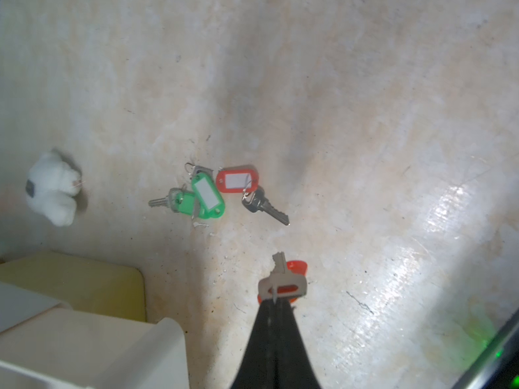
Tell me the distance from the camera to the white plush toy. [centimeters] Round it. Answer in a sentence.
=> From the look of it, the white plush toy is 27 cm from the camera.
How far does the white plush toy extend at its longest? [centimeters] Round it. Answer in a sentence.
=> The true length of the white plush toy, not its pixel size, is 8 cm.
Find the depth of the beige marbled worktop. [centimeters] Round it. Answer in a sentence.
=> The scene depth at the beige marbled worktop is 18 cm.
